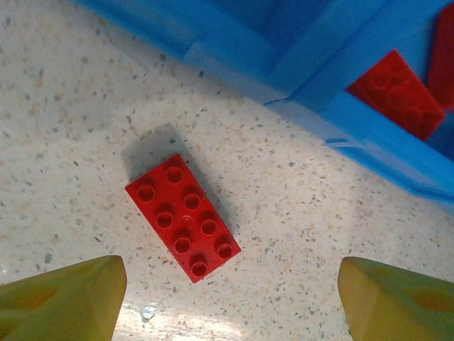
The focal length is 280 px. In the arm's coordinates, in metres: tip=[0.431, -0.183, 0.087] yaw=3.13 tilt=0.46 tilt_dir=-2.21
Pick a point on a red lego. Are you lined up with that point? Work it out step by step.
Red lego: pixel (169, 197)
Where the gripper would land: (203, 226)
Gap right in the image: about -0.016 m
Gap up in the image: about 0.016 m
Image right, in the arm's axes = (cos(yaw), sin(yaw)) = (cos(3.13), sin(3.13)) = (-1.000, 0.012)
Image up, in the arm's axes = (-sin(yaw), cos(yaw)) = (-0.012, -1.000)
Move = gap right * image right + gap up * image up = -0.016 * (-1.000, 0.012) + 0.016 * (-0.012, -1.000) = (0.016, -0.016) m
Target = tip + move = (0.431, -0.183) + (0.016, -0.016) = (0.447, -0.199) m
Length of the move = sqrt(0.016^2 + (-0.016)^2) = 0.023 m
Lined up (within 0.02 m)? 0.023 >= 0.02, so no
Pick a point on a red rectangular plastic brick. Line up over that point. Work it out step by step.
Red rectangular plastic brick: pixel (440, 77)
Where the gripper would land: (203, 226)
Gap right in the image: about 0.154 m
Gap up in the image: about 0.084 m
Image right, in the arm's axes = (cos(yaw), sin(yaw)) = (cos(3.13), sin(3.13)) = (-1.000, 0.012)
Image up, in the arm's axes = (-sin(yaw), cos(yaw)) = (-0.012, -1.000)
Move = gap right * image right + gap up * image up = 0.154 * (-1.000, 0.012) + 0.084 * (-0.012, -1.000) = (-0.155, -0.082) m
Target = tip + move = (0.431, -0.183) + (-0.155, -0.082) = (0.276, -0.265) m
Length of the move = sqrt((-0.155)^2 + (-0.082)^2) = 0.175 m
Already lined up (within 0.02 m)? 0.175 >= 0.02, so no
